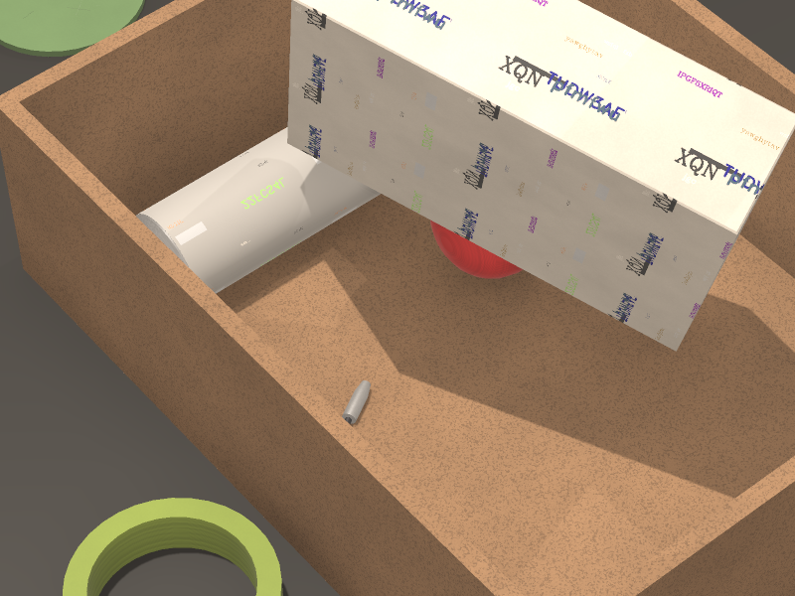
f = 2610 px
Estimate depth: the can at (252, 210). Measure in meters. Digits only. 1.27
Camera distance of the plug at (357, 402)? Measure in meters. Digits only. 1.25
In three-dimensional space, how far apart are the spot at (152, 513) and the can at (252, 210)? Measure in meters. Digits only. 0.17
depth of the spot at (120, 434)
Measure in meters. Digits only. 1.25
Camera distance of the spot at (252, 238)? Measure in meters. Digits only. 1.28
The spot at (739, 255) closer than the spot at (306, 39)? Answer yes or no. no
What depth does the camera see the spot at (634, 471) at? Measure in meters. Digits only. 1.23
